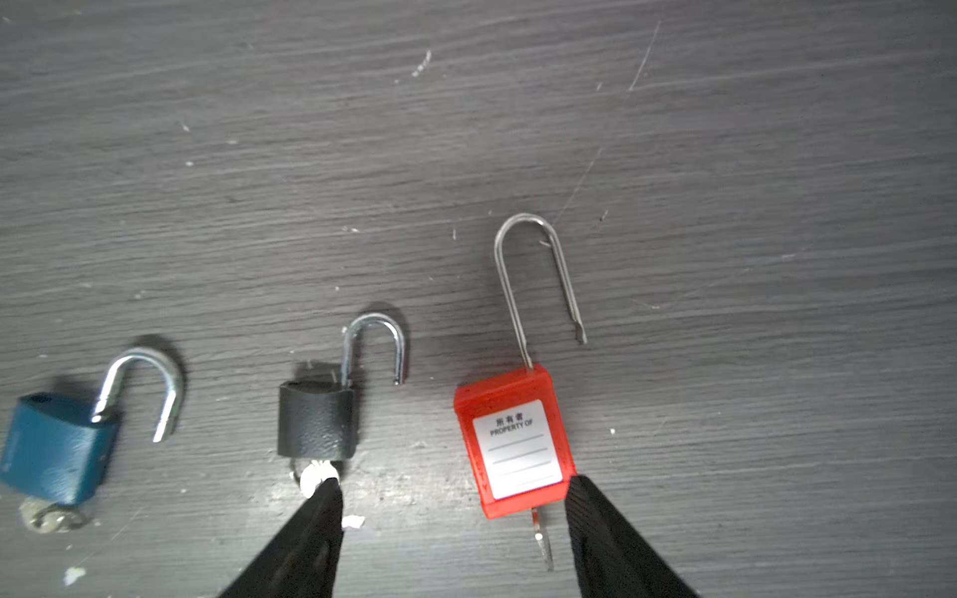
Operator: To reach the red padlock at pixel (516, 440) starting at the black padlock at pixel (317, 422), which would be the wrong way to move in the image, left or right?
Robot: Left.
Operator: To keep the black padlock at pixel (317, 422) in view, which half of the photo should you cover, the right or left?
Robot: Right.
